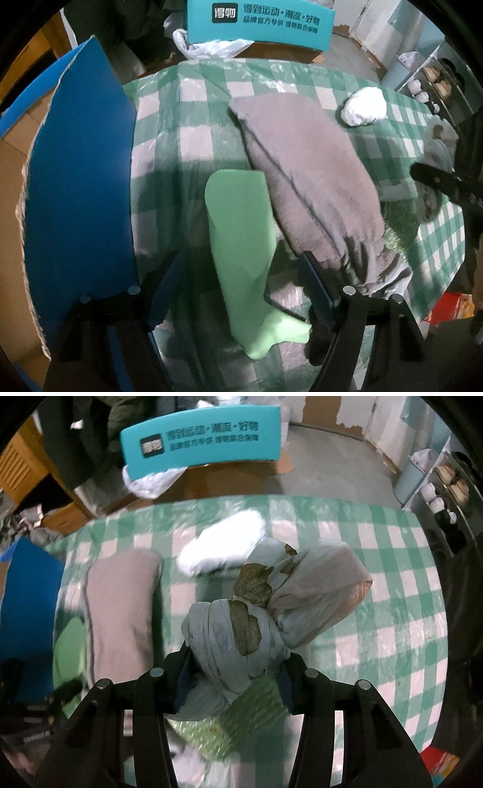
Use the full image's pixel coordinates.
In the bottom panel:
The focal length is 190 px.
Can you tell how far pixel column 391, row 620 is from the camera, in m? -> about 0.167 metres
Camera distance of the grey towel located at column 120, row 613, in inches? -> about 6.3 inches
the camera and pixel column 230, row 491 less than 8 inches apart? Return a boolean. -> false
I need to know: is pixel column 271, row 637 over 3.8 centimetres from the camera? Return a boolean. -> true
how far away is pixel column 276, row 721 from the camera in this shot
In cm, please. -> about 15.4 centimetres
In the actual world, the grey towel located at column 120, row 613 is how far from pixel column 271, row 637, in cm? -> about 14.9 centimetres
